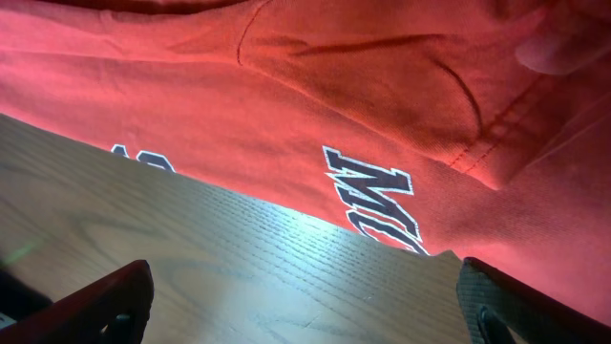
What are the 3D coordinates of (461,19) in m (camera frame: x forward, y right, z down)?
(0.102, 0.053, -0.050)

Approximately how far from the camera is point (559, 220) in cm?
12.0

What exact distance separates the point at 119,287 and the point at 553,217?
0.497 ft

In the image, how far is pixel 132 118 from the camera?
19.2 cm

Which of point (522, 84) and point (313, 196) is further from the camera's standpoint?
point (313, 196)

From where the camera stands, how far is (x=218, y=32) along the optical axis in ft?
0.454

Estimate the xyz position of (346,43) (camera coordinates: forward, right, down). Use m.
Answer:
(0.125, 0.018, -0.051)

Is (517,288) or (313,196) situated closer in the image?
(517,288)

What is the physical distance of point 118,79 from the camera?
17.8 centimetres

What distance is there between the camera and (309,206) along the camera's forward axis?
0.181 meters

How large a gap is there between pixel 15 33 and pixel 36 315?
0.195m

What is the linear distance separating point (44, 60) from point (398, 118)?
0.692 feet

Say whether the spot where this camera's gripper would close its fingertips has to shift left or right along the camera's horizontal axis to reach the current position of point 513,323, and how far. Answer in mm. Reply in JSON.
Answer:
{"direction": "right", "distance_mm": 50}

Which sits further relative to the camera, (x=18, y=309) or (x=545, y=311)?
(x=18, y=309)

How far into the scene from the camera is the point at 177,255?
257 mm

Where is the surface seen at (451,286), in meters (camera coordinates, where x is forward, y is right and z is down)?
(0.191, 0.092, 0.072)

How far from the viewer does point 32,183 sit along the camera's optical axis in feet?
0.905

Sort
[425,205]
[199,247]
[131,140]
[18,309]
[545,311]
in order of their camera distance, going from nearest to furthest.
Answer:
[545,311]
[425,205]
[131,140]
[199,247]
[18,309]

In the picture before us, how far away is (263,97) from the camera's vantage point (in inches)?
6.08

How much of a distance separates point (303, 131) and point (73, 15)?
0.137 m

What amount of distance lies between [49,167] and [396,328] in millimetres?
306

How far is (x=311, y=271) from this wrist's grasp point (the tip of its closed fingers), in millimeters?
130

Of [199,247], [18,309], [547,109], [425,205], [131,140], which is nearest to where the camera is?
[547,109]

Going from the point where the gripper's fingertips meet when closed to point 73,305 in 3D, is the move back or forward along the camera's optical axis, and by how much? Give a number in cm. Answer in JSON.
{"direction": "back", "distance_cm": 2.9}

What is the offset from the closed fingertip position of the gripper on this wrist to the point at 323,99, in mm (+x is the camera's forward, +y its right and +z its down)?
(45, 9, -67)

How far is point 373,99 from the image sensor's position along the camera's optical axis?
133 mm

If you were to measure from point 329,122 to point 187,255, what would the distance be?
17.7 cm
